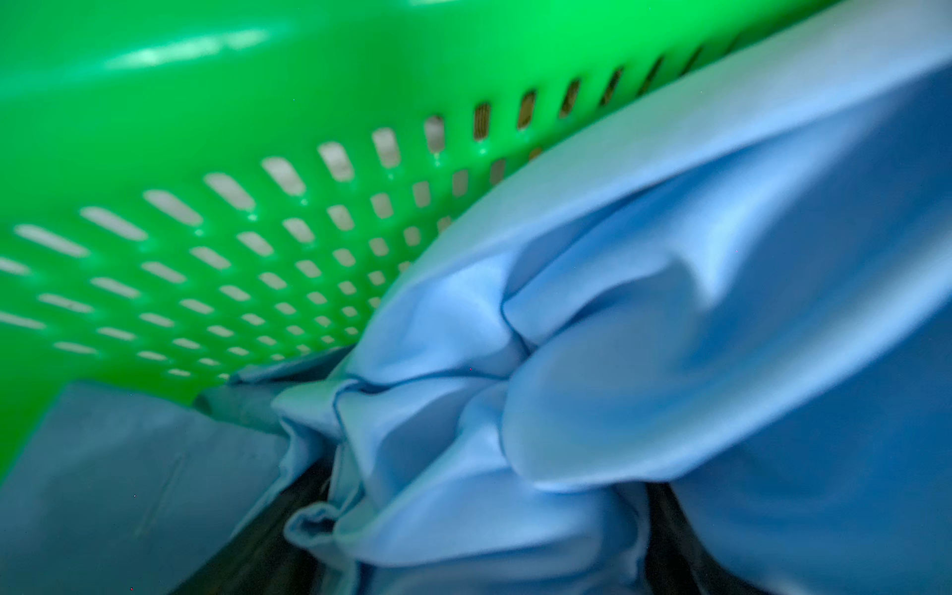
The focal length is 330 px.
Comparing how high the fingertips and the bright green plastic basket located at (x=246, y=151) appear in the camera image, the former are lower.
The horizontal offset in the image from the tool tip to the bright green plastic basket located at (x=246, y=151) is 3.9 centimeters to the left.
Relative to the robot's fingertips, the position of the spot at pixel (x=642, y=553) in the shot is lower.
